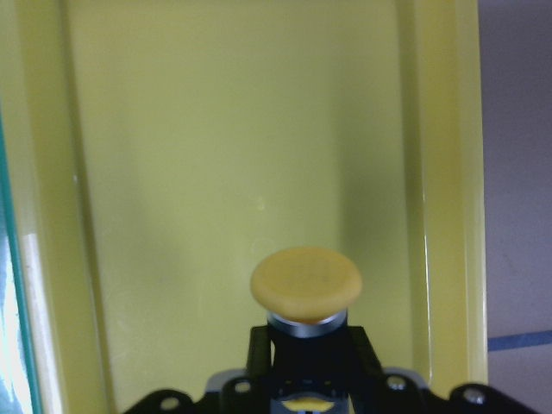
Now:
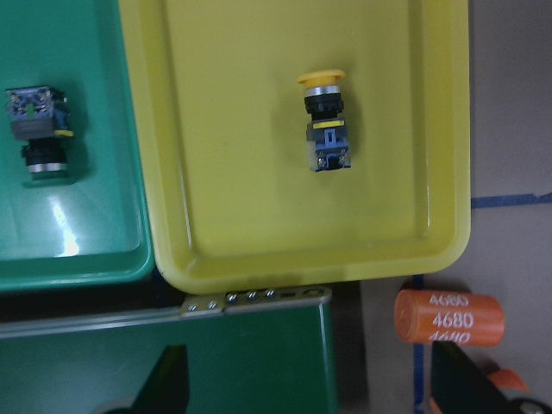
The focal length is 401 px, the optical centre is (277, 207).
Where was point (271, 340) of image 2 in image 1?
out of view
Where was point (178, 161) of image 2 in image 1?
[96, 306]
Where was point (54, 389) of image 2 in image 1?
out of view
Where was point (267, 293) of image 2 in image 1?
out of view
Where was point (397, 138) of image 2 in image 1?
[385, 265]
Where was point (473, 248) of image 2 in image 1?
hidden
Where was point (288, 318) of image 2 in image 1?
out of view
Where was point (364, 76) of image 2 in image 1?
[342, 189]
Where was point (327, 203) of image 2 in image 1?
hidden
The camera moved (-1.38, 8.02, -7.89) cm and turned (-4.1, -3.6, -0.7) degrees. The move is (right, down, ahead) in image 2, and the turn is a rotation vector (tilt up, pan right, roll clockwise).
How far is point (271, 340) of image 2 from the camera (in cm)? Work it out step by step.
In image 1: out of view, so can't triangulate
Depth ≈ 30.0 cm
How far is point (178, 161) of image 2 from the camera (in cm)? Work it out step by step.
In image 1: (96, 306)
Lens distortion: small
Without the rotation = (96, 306) rotated by (4.1, 3.6, 0.7) degrees = (127, 272)
Parallax in y = 272 - 161 = 111 px
Pixels from centre = 272 - 207 = 65 px
Depth = (focal length × move down - pixels from centre × move ahead) / parallax = (401 × 8.02 - 65 × (-7.89)) / 111 = (3216.02 - (-512.85)) / 111 = 3728.87 / 111 = 33.6 cm
